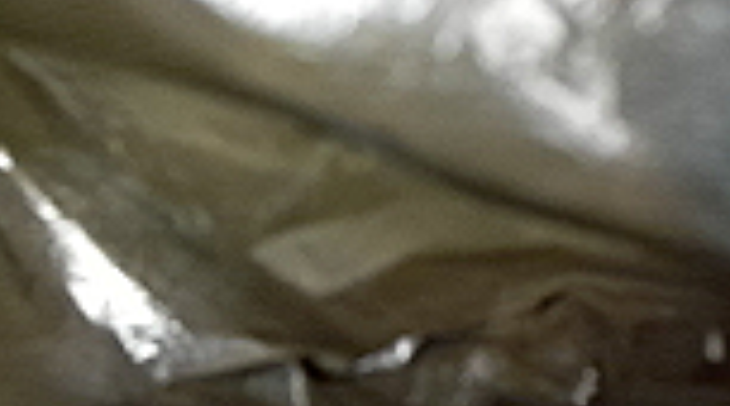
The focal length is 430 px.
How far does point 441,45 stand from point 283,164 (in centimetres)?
7.0

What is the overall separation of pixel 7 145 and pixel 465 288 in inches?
6.15

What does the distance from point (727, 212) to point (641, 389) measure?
0.245ft

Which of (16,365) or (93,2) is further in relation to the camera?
(16,365)

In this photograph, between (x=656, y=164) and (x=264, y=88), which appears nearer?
(x=264, y=88)

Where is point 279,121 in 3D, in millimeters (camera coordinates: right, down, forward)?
(-27, -26, 138)

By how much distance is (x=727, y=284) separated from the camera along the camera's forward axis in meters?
0.141

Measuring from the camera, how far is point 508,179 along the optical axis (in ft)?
0.464

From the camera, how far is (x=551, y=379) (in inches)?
5.94

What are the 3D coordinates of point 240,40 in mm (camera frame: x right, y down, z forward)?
(-39, -51, 134)

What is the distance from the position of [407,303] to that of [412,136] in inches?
2.26

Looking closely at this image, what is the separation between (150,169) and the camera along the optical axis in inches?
5.54

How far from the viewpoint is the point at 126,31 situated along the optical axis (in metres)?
0.130

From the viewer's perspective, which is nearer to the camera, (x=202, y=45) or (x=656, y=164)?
(x=202, y=45)

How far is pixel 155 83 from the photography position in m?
0.133

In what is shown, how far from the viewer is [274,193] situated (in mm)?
142

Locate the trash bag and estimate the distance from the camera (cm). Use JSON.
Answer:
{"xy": [317, 193], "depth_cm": 14.2}

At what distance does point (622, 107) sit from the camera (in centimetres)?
17.9
